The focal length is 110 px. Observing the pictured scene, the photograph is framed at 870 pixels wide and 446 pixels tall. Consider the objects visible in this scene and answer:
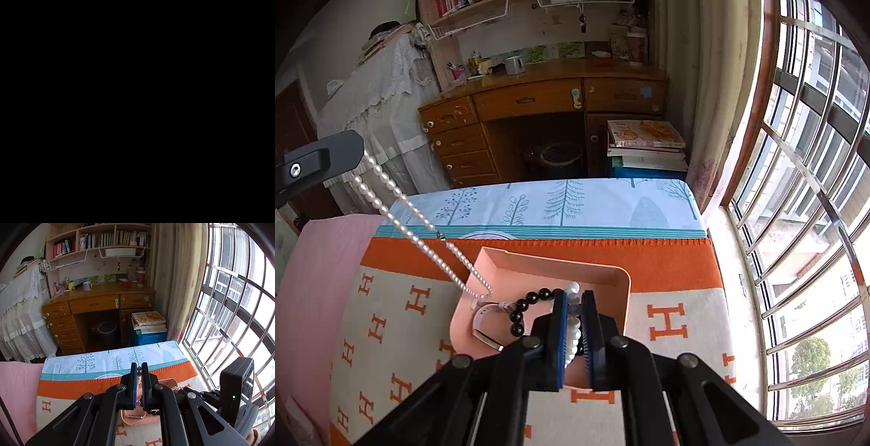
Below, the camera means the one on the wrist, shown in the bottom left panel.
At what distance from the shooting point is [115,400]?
63 millimetres

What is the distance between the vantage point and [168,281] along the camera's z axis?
0.740 m

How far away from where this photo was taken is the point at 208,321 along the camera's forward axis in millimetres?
689

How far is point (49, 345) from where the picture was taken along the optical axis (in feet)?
3.279

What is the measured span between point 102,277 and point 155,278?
28.41 inches

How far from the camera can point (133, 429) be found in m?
0.222

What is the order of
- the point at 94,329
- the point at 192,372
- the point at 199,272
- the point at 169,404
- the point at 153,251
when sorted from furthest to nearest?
the point at 94,329
the point at 153,251
the point at 199,272
the point at 192,372
the point at 169,404

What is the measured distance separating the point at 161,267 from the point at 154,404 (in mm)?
1046

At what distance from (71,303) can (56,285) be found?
512 millimetres

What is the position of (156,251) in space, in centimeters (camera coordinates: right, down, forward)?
(19.2, -88.5, 77.1)

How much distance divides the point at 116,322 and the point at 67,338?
2.196 ft

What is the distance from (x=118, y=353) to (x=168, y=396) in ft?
1.285

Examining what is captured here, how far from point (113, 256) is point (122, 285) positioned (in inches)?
13.35

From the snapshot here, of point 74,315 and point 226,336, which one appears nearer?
point 226,336

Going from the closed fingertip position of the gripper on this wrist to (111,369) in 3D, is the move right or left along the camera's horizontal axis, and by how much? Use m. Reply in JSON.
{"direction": "left", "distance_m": 0.095}

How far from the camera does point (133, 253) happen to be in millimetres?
803

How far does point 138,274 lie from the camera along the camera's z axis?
976 mm

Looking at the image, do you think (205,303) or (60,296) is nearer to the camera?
(205,303)

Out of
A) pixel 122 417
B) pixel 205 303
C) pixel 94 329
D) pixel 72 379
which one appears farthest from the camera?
pixel 94 329

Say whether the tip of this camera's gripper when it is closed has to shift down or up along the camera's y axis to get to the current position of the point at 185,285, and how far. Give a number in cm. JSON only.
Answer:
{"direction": "up", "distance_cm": 35.6}

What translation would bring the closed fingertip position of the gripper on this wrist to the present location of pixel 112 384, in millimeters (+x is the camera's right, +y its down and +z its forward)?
(-84, 121, 201)

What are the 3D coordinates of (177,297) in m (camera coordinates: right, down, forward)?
(0.267, -0.275, 0.618)

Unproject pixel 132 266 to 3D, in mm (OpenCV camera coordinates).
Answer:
(-59, -895, 1083)

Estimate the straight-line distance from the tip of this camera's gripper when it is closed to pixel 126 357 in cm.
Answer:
30.0

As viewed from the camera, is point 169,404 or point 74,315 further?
point 74,315

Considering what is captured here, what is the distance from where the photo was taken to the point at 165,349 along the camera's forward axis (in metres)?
0.469

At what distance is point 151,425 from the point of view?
0.764 ft
